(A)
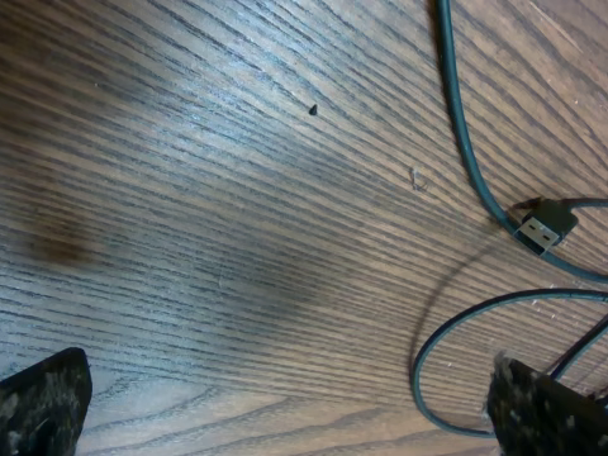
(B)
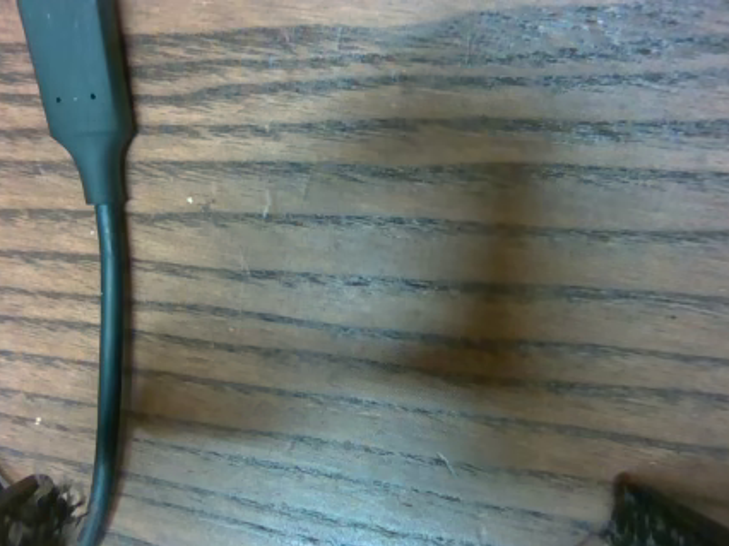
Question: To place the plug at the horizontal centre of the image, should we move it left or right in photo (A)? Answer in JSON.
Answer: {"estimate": "left"}

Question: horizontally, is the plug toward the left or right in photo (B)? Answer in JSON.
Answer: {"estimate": "left"}

